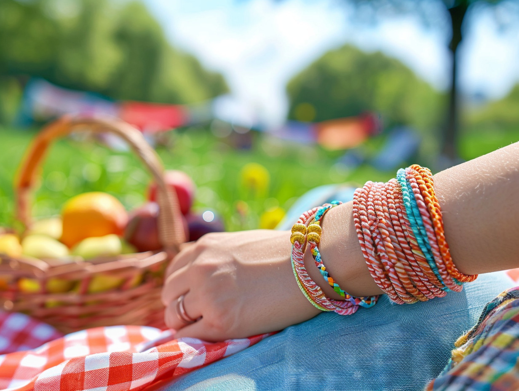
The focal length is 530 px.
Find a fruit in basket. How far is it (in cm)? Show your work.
Position in the image: (92, 217)
Edge pixels: (62, 225), (124, 208)
Apparent size = sqrt((124 - 62)**2 + (225 - 208)**2) = 64 px
Actual size ~ 7.1 cm
Distance from the camera = focal length * actual size / apparent size = 530 * 7.1 / 64 = 58.8 cm
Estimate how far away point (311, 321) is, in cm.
36.4
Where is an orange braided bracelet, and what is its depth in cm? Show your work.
Position in the image: (439, 222)
Edge pixels: (416, 164), (461, 281)
Apparent size = sqrt((461 - 416)**2 + (281 - 164)**2) = 125 px
Actual size ~ 7.4 cm
Distance from the camera = focal length * actual size / apparent size = 530 * 7.4 / 125 = 31.4 cm
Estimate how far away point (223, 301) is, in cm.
35.7
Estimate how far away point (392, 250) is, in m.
0.316
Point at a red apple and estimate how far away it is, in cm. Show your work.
Position in the image: (145, 228)
Edge pixels: (135, 247), (158, 205)
Apparent size = sqrt((158 - 135)**2 + (247 - 205)**2) = 48 px
Actual size ~ 5.1 cm
Distance from the camera = focal length * actual size / apparent size = 530 * 5.1 / 48 = 56.3 cm
